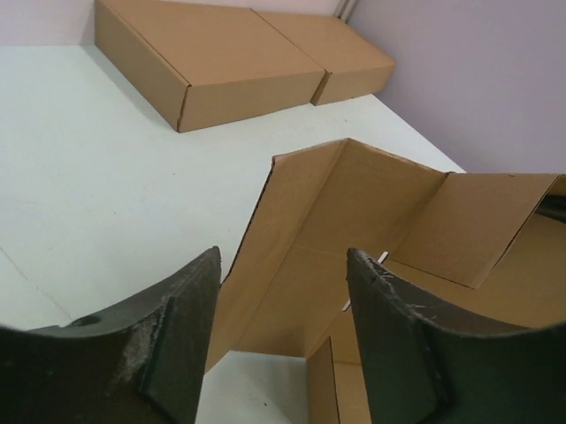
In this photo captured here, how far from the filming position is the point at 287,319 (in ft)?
0.795

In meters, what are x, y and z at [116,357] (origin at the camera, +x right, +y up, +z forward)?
(-0.032, -0.027, 0.065)

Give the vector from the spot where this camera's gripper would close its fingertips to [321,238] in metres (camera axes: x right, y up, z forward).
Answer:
(0.022, 0.004, 0.049)

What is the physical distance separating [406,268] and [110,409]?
0.574 feet

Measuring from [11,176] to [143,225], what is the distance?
0.364 feet

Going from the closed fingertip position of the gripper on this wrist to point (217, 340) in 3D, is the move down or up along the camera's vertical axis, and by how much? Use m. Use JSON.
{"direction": "down", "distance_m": 0.062}

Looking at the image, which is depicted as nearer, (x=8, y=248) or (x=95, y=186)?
(x=8, y=248)

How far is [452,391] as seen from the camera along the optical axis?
0.063m

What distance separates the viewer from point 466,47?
0.648 m

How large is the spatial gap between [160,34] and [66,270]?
0.294 meters

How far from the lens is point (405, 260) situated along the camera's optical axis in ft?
0.637

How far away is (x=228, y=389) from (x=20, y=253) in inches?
6.99

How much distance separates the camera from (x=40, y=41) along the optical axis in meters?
0.395

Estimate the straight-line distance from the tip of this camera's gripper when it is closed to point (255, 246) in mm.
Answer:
24

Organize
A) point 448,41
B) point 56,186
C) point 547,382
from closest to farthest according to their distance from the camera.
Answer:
point 547,382
point 56,186
point 448,41

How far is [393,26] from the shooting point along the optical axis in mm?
713

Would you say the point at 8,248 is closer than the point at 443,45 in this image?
Yes

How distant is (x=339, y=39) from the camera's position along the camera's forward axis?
658 millimetres

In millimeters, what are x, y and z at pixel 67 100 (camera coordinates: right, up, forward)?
(-230, 120, 360)

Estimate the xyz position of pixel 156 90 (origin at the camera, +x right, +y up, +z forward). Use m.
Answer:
(-0.148, 0.141, 0.390)

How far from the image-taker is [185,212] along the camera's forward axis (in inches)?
12.94

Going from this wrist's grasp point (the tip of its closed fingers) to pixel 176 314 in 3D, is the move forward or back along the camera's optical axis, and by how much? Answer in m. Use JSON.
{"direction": "back", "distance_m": 0.051}

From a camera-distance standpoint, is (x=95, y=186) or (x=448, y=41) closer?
(x=95, y=186)

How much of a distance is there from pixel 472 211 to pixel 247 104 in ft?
1.144

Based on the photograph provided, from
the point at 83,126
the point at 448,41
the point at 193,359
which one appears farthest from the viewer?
the point at 448,41

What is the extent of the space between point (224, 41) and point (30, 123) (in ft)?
0.826

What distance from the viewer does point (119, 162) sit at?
0.335 metres
